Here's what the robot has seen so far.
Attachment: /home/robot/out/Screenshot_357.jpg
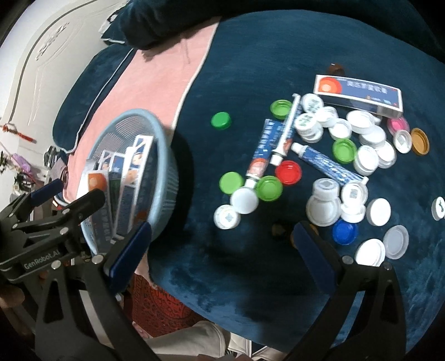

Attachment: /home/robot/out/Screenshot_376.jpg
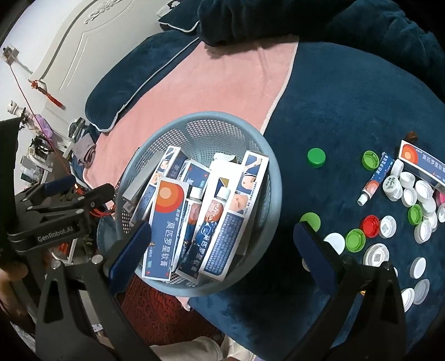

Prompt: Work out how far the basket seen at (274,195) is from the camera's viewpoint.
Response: 160 millimeters

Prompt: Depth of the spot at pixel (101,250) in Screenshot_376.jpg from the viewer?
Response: 643 millimeters

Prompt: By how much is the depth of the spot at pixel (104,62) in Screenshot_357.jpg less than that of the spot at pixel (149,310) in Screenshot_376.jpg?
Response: 171 millimeters

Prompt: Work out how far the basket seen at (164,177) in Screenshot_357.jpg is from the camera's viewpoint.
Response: 182 millimeters

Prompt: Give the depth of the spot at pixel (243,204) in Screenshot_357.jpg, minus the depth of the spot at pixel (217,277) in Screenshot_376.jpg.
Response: 60 millimeters

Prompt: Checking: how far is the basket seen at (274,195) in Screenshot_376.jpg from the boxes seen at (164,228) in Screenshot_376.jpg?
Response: 121 millimeters

